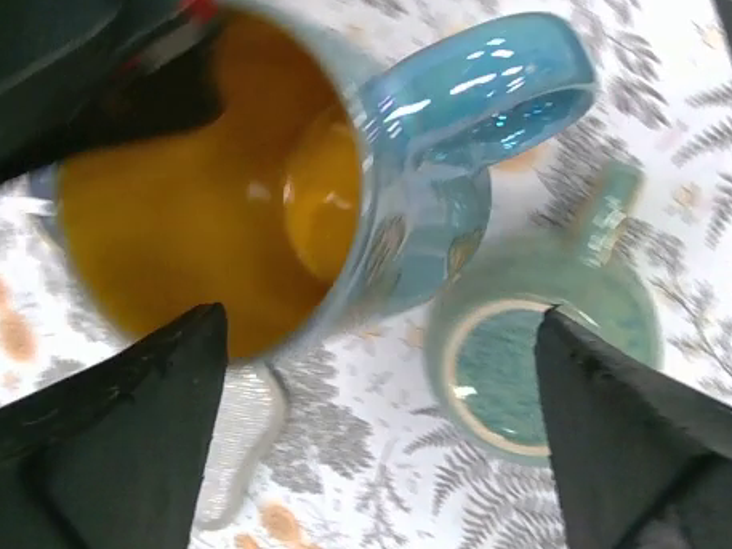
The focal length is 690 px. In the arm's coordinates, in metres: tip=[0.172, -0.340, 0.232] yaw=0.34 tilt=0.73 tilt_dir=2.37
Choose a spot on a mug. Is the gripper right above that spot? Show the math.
Mug: at (546, 269)
Where the gripper would land: (545, 181)
Gap right in the picture: about 0.015 m
Gap up in the picture: about -0.024 m
Picture right, in the arm's axes = (cos(yaw), sin(yaw)) = (cos(0.34), sin(0.34)) = (0.943, 0.333)
Picture up, in the arm's axes = (-sin(yaw), cos(yaw)) = (-0.333, 0.943)
Move = gap right * picture right + gap up * picture up = 0.015 * (0.943, 0.333) + (-0.024) * (-0.333, 0.943) = (0.022, -0.018) m
Target = tip + move = (0.172, -0.340) + (0.022, -0.018) = (0.194, -0.358) m
Distance to move = sqrt(0.022^2 + (-0.018)^2) = 0.028 m
Lined up (within 0.02 m)? 0.028 >= 0.02, so no
